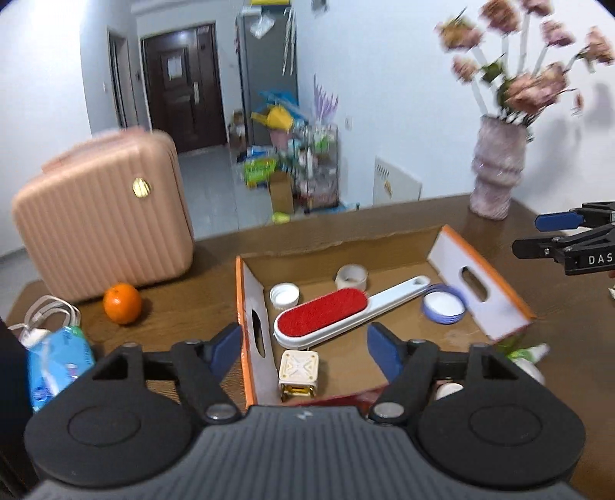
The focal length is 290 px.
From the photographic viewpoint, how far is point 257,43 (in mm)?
2147

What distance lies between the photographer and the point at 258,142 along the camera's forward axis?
280.3 cm

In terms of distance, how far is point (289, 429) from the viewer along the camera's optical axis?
5.4 centimetres

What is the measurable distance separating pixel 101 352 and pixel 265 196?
2.297 m

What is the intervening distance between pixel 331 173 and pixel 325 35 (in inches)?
42.77

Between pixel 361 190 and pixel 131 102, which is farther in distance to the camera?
pixel 131 102

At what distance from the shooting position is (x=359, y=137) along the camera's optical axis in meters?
1.622

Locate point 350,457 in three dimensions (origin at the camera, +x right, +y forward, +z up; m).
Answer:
(0.009, 0.046, -0.039)

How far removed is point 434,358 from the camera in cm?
8.4

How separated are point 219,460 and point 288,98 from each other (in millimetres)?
2634

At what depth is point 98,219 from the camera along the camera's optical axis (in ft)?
1.097

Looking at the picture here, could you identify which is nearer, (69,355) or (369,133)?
(69,355)

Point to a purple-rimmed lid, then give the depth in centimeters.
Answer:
(444, 304), 36.6 centimeters

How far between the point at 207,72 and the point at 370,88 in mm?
3340

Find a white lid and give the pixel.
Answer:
(285,295)

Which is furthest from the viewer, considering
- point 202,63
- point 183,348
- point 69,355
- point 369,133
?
point 202,63

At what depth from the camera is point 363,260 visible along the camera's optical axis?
1.397ft

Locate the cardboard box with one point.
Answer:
(346, 246)

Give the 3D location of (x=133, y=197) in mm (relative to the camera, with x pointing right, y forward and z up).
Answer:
(-240, 342, 84)

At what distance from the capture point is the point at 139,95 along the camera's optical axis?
10.191ft
